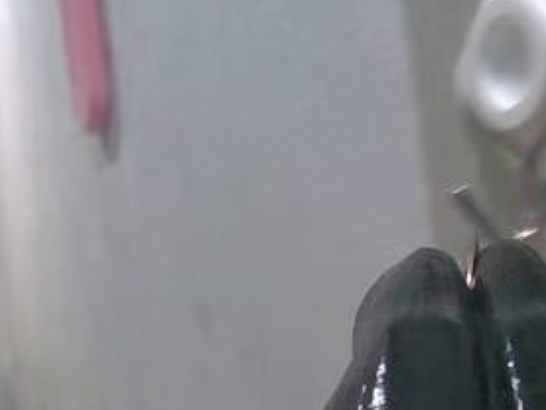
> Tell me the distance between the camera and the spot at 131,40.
52.2 centimeters.
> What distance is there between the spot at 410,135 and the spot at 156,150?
29.5 centimeters.
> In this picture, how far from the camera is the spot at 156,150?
48.9 centimeters.
